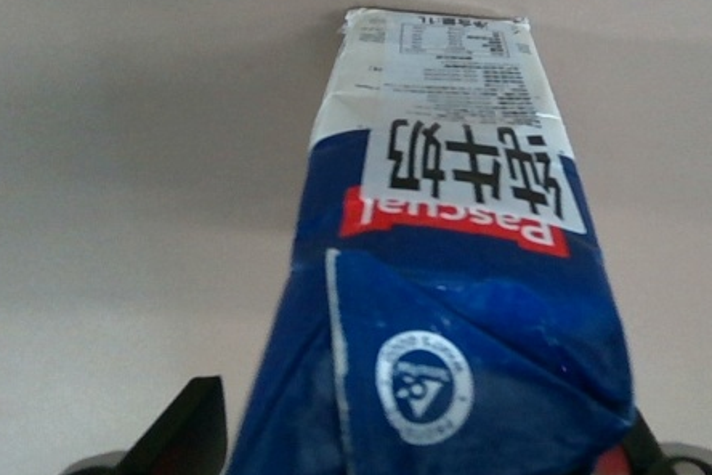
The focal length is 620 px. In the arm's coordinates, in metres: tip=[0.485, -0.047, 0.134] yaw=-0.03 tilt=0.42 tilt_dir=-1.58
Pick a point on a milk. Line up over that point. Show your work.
Milk: at (445, 300)
Where the gripper would land: (418, 137)
Gap right in the image: about 0.010 m
Gap up in the image: about 0.053 m (measured parallel to the ground, though from here the point appears below the landing spot)
Image right, in the arm's axes = (cos(yaw), sin(yaw)) = (cos(-0.03), sin(-0.03)) = (1.000, -0.030)
Image up, in the arm's axes = (-sin(yaw), cos(yaw)) = (0.030, 1.000)
Move = gap right * image right + gap up * image up = 0.010 * (1.000, -0.030) + 0.053 * (0.030, 1.000) = (0.012, 0.053) m
Goal = tip + move = (0.485, -0.047) + (0.012, 0.053) = (0.497, 0.006) m
Distance to move = sqrt(0.012^2 + 0.053^2) = 0.054 m
Lined up before the move (within 0.02 m)? 0.054 >= 0.02, so no
